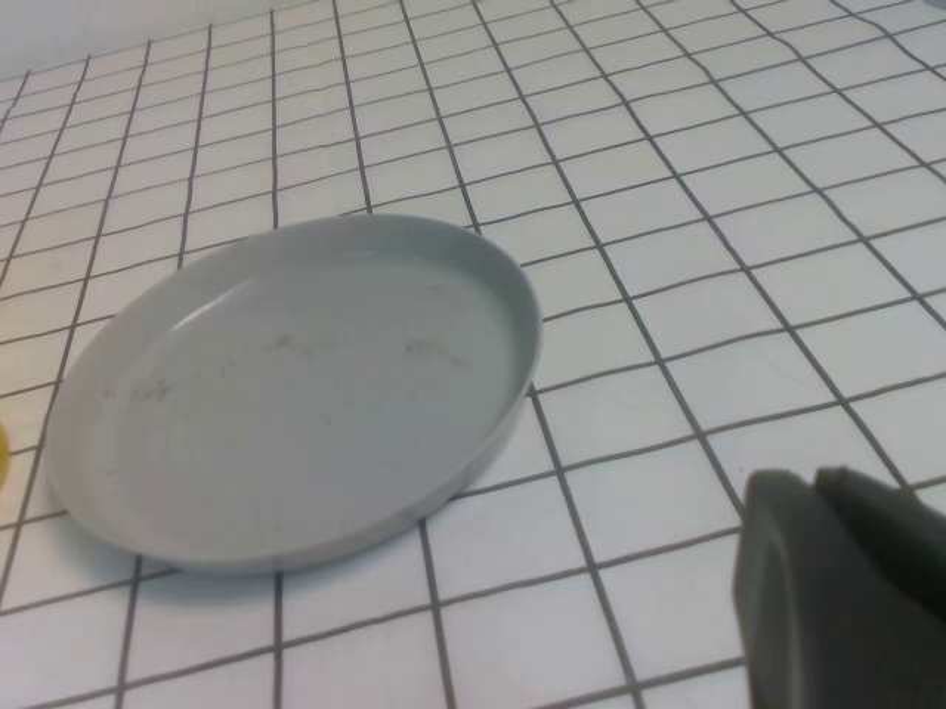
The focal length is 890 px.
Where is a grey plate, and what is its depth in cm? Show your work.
Location: (296, 392)
Endpoints: (49, 472), (541, 322)
Size in the image = sqrt((541 - 49)^2 + (472 - 322)^2) = 514 px
Actual size ≈ 18.8 cm
Depth = focal length * actual size / size in the image = 890 * 18.8 / 514 = 32.6 cm
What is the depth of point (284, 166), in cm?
50.5
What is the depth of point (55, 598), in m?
0.303
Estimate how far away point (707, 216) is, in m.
0.396
